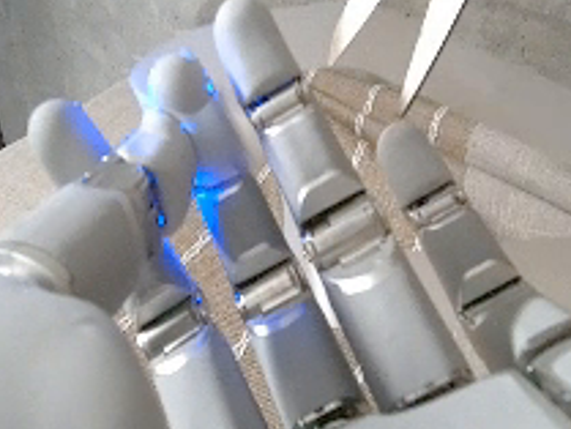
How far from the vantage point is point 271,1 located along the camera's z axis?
1007 millimetres

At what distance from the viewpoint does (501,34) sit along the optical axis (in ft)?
2.791

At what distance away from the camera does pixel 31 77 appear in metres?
1.420

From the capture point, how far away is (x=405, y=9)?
907mm

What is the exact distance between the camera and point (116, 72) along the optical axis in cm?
126.5

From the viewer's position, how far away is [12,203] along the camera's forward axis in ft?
2.241
